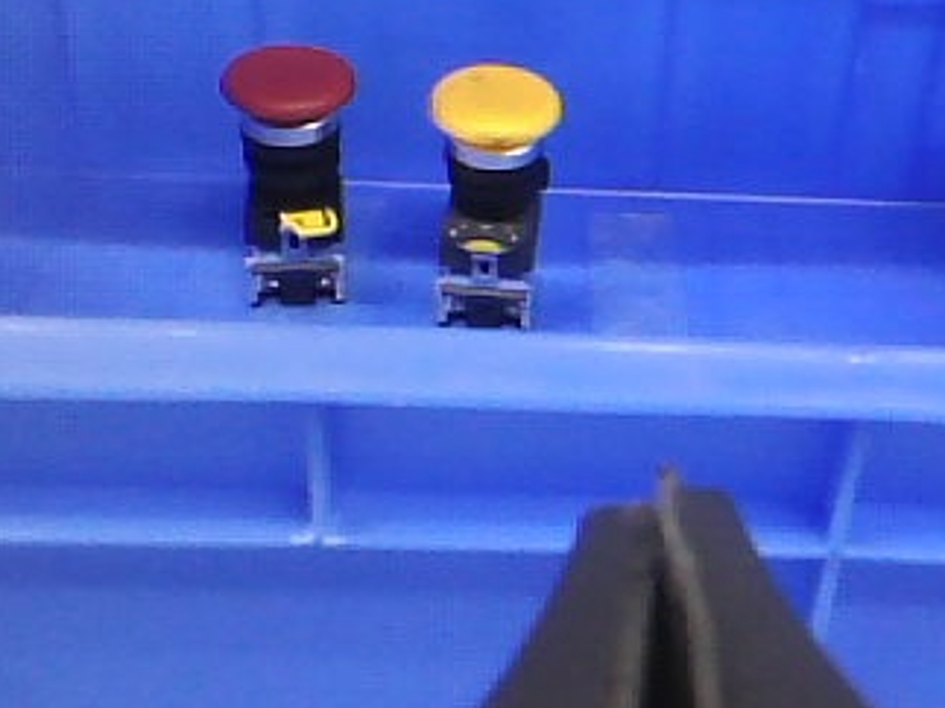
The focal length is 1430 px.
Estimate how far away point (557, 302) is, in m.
0.443
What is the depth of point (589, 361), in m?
0.165
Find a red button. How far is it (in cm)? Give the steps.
Location: (285, 89)
Opposite edges: (220, 86), (355, 86)
Size in the image = 355 - 220 = 135 px
Actual size: about 3.7 cm
Distance = focal length * actual size / size in the image = 1430 * 3.7 / 135 = 39.2 cm
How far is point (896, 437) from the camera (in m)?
0.174
